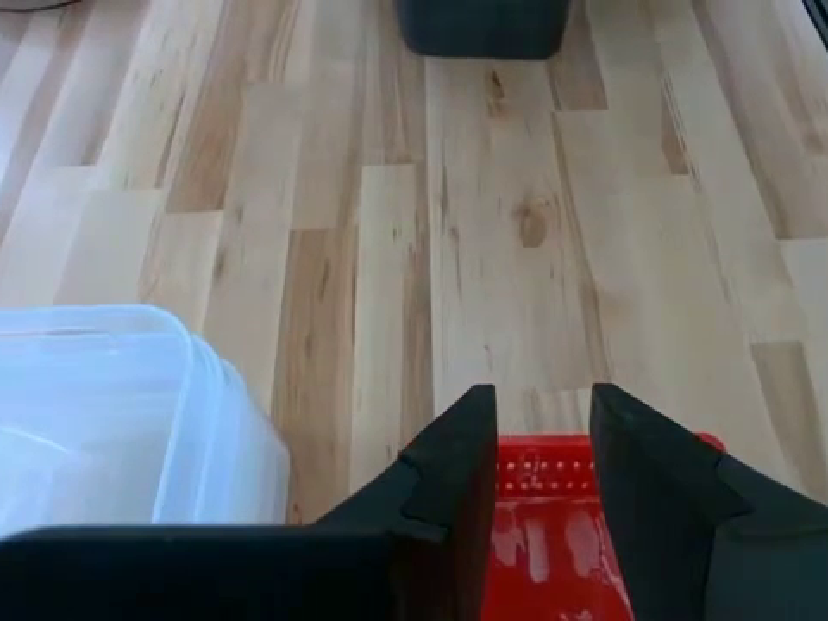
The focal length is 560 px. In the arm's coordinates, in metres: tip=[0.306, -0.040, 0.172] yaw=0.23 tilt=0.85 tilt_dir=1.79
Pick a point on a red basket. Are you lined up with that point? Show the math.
Red basket: at (554, 577)
Where the gripper would land if lowered straight down: (518, 535)
Gap right in the image ≈ 0.017 m
Gap up in the image ≈ -0.018 m
Image right, in the arm's axes = (cos(yaw), sin(yaw)) = (cos(0.23), sin(0.23)) = (0.974, 0.228)
Image up, in the arm's axes = (-sin(yaw), cos(yaw)) = (-0.228, 0.974)
Move = gap right × image right + gap up × image up = 0.017 × (0.974, 0.228) + (-0.018) × (-0.228, 0.974) = (0.021, -0.014) m
Goal = tip + move = (0.306, -0.040) + (0.021, -0.014) = (0.327, -0.054) m
Length of the move = √(0.021² + (-0.014)²) = 0.025 m
Lined up (within 0.02 m)? 0.025 ≥ 0.02, so no
